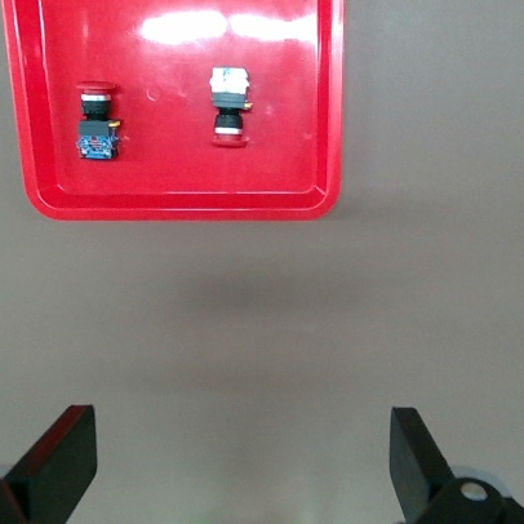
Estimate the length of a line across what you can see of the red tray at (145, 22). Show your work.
Physical size: about 32.8 cm
Edges: (13, 83), (341, 83)
Apparent size = 341 - 13 = 328 px
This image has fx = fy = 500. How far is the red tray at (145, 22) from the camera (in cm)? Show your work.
Distance = focal length * physical size / apparent size = 500 * 32.8 / 328 = 50.0 cm
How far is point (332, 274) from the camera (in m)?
0.577
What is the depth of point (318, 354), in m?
0.601
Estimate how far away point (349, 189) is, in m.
0.553
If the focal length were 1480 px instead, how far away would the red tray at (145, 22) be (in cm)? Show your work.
Distance = focal length * physical size / apparent size = 1480 * 32.8 / 328 = 148.0 cm
